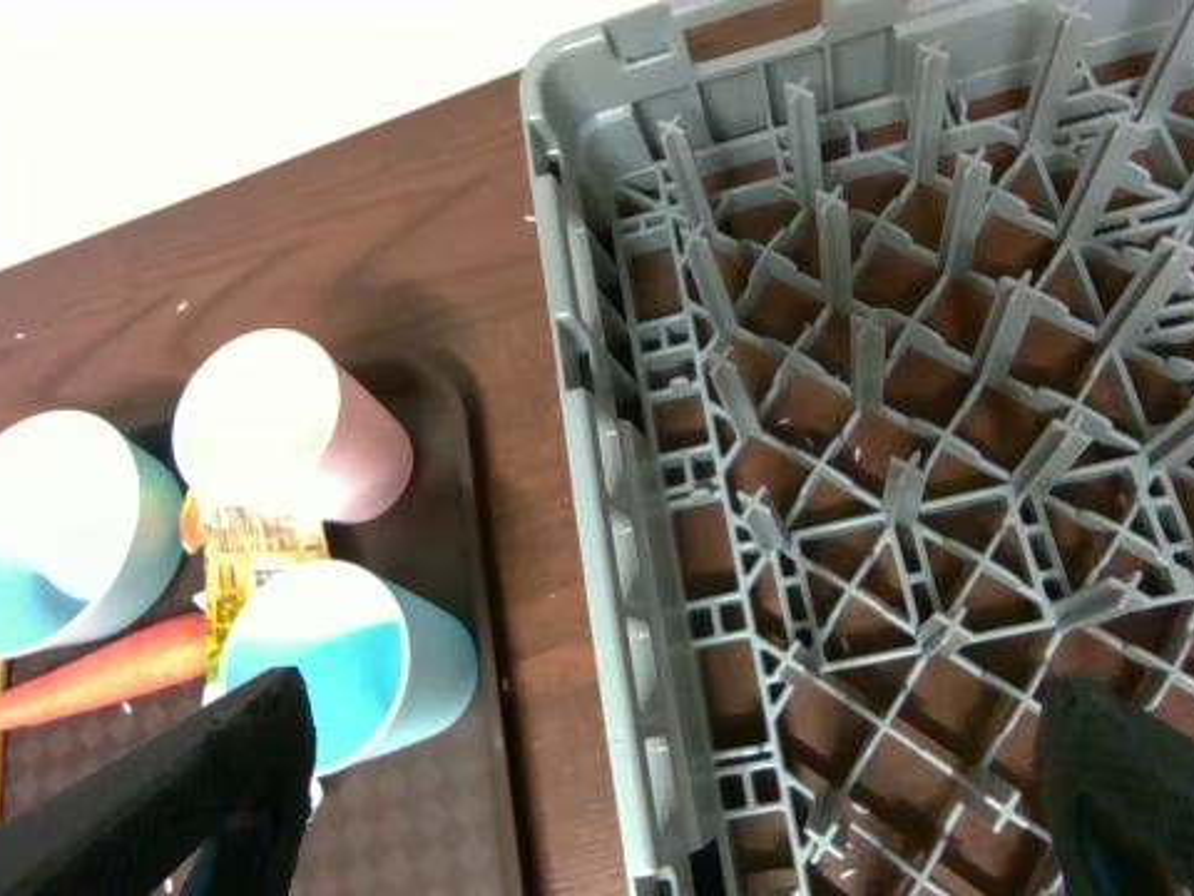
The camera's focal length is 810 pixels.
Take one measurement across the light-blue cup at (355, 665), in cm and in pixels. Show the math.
Physical size ≈ 8.3 cm
Edge pixels: (270, 582), (427, 735)
Size in pixels = √((427 - 270)² + (735 - 582)²) = 219 px
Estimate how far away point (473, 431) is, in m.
0.405
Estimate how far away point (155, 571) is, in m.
0.400
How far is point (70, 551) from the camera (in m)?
0.427
